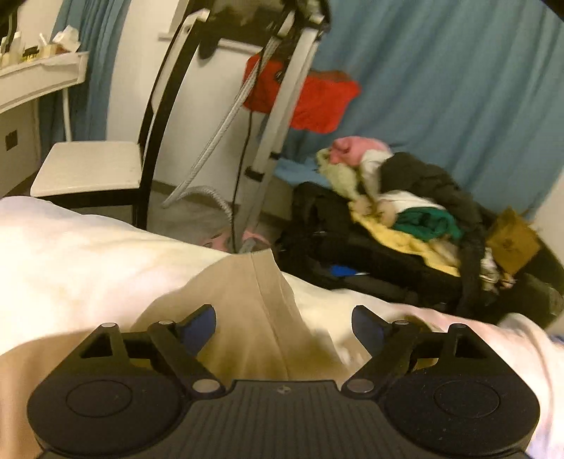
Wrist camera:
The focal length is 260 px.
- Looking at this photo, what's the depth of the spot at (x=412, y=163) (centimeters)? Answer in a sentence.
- Measured from the camera, the spot at (x=412, y=163) is 75.5 cm away.
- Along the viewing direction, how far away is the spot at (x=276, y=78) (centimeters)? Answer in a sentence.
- The distance between the lens and the spot at (x=276, y=78) is 54.7 cm.
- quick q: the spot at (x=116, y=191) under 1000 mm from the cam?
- Yep
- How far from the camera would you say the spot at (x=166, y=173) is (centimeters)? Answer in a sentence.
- The z-distance from the camera to the spot at (x=166, y=173) is 124.4 cm.
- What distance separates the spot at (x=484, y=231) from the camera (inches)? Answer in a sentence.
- The spot at (x=484, y=231) has a depth from the camera of 33.9 in.
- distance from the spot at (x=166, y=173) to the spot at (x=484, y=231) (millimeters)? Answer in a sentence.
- From the spot at (x=166, y=173) to the spot at (x=484, y=231) it is 1522 mm.
